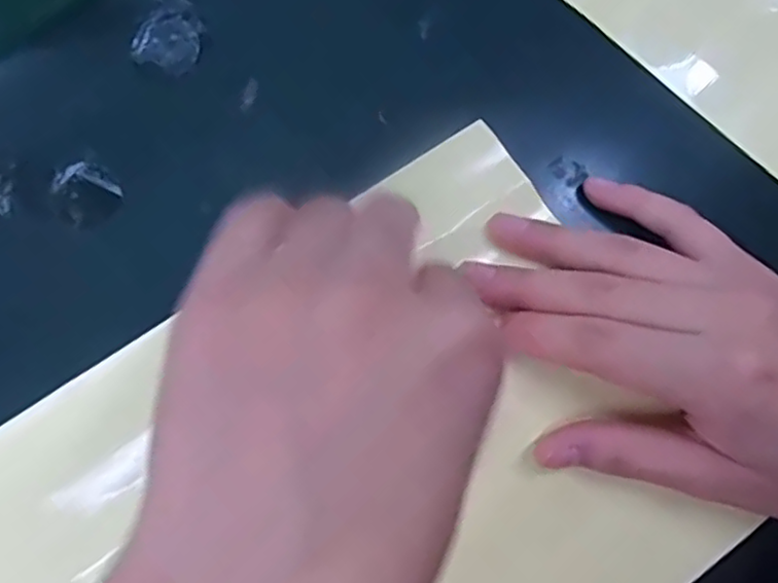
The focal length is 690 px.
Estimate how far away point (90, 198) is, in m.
0.25
